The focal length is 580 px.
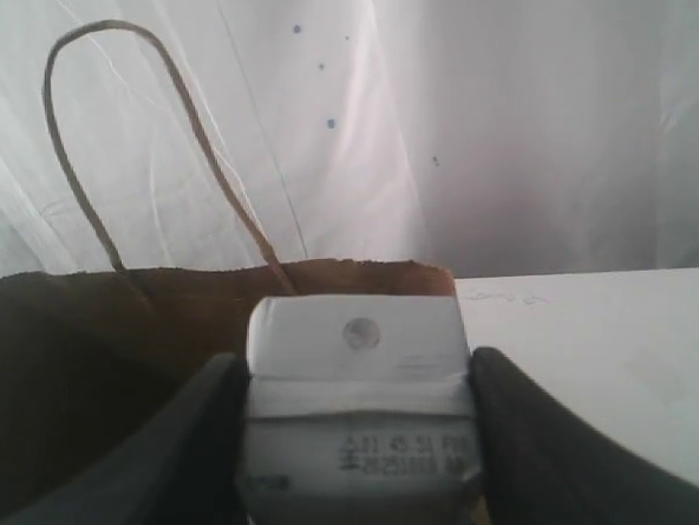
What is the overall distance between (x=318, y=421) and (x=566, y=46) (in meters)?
0.512

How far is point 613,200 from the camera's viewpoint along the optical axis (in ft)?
2.002

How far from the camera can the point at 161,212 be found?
762mm

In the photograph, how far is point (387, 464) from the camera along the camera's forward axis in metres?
0.095

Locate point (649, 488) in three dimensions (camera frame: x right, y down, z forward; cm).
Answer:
(3.5, 2.6, 6.9)

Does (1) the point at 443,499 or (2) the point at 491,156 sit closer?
(1) the point at 443,499

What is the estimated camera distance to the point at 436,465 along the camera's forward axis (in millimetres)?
95

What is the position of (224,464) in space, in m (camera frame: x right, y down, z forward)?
(-0.021, 0.035, 0.102)

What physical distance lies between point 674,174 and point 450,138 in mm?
224

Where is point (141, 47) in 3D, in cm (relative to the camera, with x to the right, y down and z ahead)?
(-21.5, -22.1, 59.6)

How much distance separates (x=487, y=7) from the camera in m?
0.503

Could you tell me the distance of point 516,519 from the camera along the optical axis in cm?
7.5

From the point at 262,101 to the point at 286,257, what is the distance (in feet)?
0.719

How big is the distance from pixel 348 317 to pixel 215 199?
64.3cm

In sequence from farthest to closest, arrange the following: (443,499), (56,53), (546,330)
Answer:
(56,53)
(546,330)
(443,499)

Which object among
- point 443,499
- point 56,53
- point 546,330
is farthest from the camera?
point 56,53

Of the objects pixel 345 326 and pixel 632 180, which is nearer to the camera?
pixel 345 326

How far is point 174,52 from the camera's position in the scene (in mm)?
593

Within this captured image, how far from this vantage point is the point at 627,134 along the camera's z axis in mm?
564

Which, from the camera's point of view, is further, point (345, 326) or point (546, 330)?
point (546, 330)

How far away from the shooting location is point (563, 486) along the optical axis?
0.239 ft

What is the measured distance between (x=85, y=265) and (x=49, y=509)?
2.845ft

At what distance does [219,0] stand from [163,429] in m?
0.548
